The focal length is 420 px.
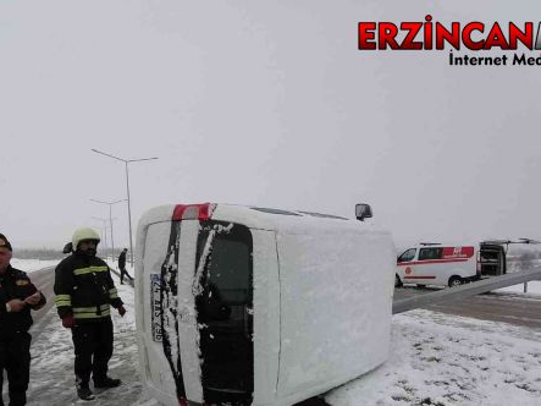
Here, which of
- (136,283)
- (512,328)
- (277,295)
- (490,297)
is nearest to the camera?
(277,295)

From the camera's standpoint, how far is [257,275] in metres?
3.40

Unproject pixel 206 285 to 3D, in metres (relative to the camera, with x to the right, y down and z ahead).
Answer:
(-0.53, 0.69, 3.57)

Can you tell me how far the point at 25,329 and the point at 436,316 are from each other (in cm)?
875

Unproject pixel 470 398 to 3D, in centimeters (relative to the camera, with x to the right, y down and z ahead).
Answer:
(216, 210, 449)

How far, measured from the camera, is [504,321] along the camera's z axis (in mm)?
9596

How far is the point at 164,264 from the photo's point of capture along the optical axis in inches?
151

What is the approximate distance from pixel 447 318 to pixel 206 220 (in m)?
8.08

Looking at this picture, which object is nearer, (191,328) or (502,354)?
(191,328)

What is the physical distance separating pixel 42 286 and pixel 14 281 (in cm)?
2054

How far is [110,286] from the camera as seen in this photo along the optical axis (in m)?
5.46

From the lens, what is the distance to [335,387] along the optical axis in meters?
4.57

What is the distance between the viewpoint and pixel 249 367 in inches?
139

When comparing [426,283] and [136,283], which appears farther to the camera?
[426,283]

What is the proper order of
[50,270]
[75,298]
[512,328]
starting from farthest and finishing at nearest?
[50,270]
[512,328]
[75,298]

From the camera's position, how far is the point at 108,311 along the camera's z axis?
17.2 ft

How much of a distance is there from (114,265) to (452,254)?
33841 mm

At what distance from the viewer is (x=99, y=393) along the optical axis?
5168 mm

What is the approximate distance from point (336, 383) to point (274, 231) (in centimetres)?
198

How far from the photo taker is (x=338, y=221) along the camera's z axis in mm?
4455

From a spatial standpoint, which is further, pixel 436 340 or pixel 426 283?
pixel 426 283

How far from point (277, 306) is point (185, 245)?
0.95 metres

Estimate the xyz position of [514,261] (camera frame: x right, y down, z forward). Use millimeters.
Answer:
(22199, 5294, 37743)
